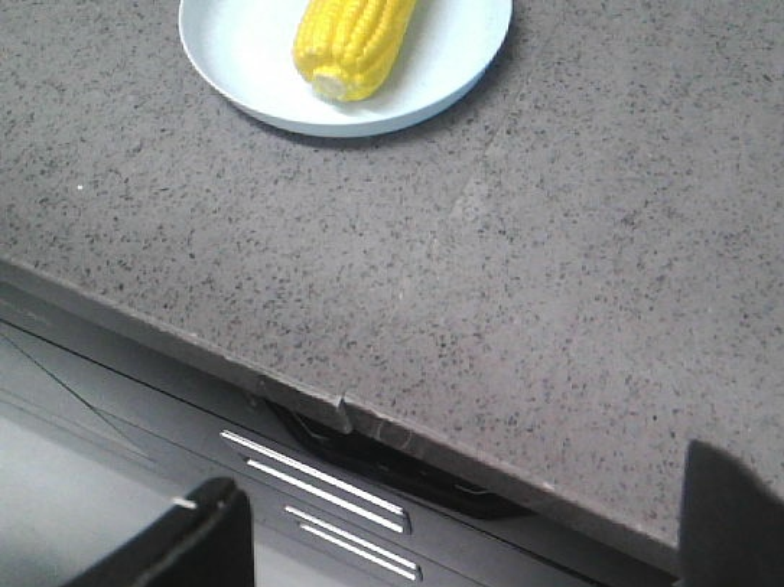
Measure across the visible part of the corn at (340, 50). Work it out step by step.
Real size: about 5.4 cm
Opposite edges: (293, 50), (399, 50)
Apparent size = 399 - 293 = 106 px
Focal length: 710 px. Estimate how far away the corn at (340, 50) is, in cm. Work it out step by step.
Depth = focal length * real size / apparent size = 710 * 5.4 / 106 = 36.2 cm
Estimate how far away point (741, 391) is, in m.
0.312
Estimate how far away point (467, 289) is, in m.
0.336
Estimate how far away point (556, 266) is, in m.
0.343
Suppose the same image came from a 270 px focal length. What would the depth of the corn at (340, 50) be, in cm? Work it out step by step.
Depth = focal length * real size / apparent size = 270 * 5.4 / 106 = 13.8 cm
